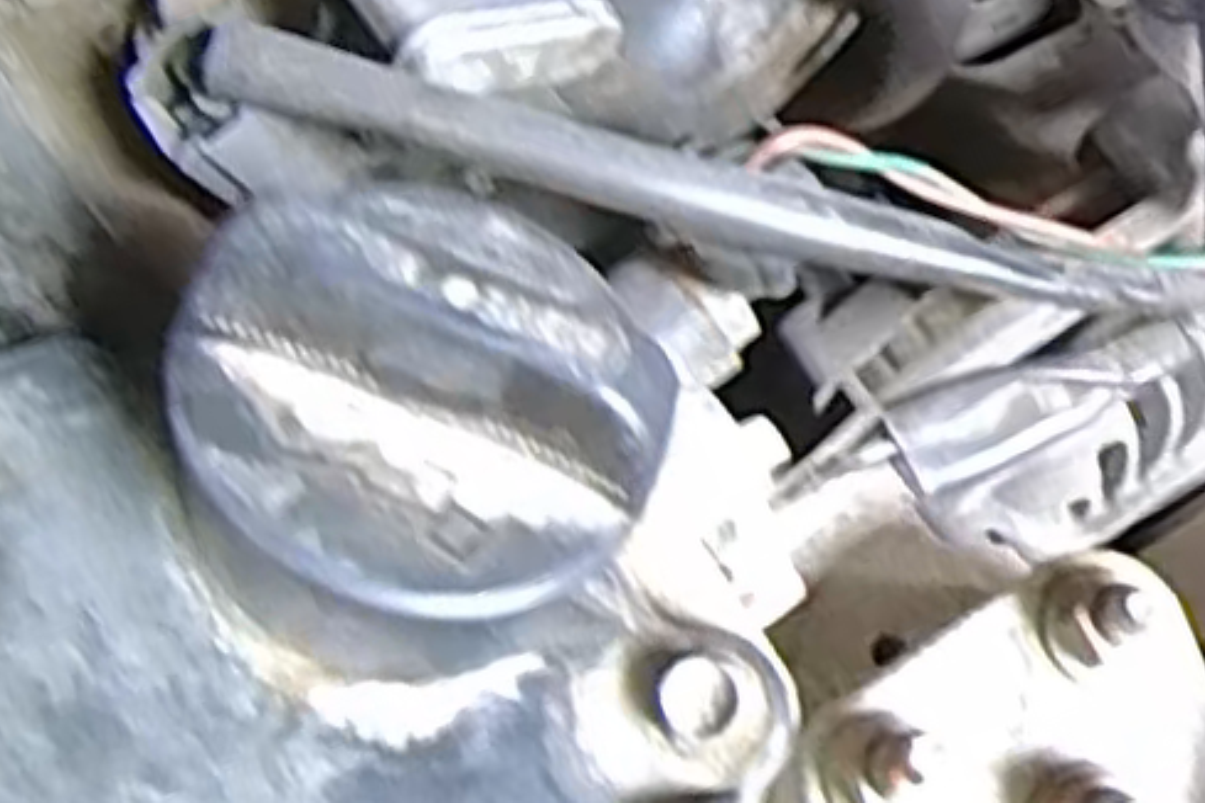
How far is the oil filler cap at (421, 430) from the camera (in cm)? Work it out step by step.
Edge pixels: (161, 381), (680, 381)
Real size ~ 4.8 cm
Size in the image = 680 - 161 = 519 px
Focal length ~ 1430 px
Distance = focal length * real size / size in the image = 1430 * 4.8 / 519 = 13.2 cm
